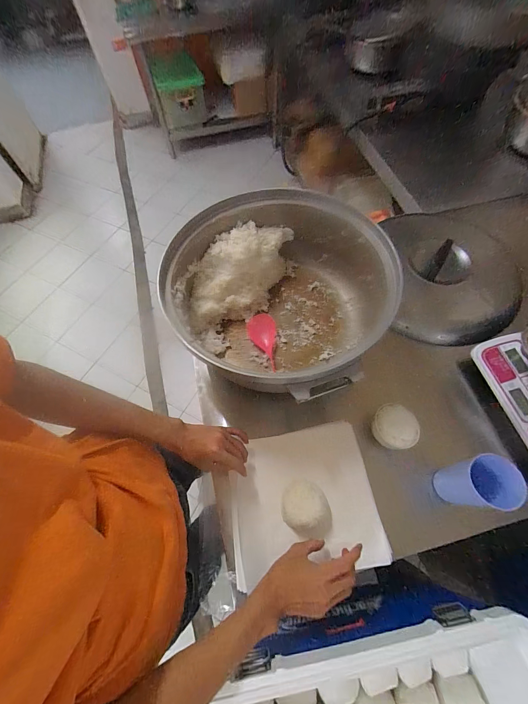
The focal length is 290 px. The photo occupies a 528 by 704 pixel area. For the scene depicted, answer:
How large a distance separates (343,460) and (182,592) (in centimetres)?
35.9

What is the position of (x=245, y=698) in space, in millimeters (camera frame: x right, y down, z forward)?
(-23, 445, 377)

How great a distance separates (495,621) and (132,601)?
0.485 metres

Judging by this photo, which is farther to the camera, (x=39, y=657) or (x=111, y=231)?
(x=111, y=231)

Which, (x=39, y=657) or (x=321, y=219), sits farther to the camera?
(x=321, y=219)

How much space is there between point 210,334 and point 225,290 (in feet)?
0.364

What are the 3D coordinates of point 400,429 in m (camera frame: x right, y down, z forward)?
(0.265, 0.152, 0.571)

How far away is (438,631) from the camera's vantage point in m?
0.405

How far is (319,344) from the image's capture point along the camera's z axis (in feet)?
2.303

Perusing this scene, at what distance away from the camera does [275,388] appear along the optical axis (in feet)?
2.068

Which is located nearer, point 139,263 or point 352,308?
point 352,308

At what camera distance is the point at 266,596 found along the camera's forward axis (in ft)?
1.400

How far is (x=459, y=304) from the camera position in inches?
28.72

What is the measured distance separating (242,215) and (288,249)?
151mm

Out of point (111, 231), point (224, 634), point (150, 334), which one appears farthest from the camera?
point (111, 231)

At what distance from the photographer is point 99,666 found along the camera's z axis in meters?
0.300

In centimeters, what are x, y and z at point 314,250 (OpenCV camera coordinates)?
(13.1, -26.5, 76.2)

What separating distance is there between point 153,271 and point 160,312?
395 mm

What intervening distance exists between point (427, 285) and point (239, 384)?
1.729 feet

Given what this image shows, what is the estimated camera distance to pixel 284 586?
17.06 inches

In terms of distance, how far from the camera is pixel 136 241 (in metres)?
2.097

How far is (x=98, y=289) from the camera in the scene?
2.020 m

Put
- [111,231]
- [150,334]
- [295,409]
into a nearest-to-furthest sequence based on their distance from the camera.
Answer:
[295,409], [150,334], [111,231]
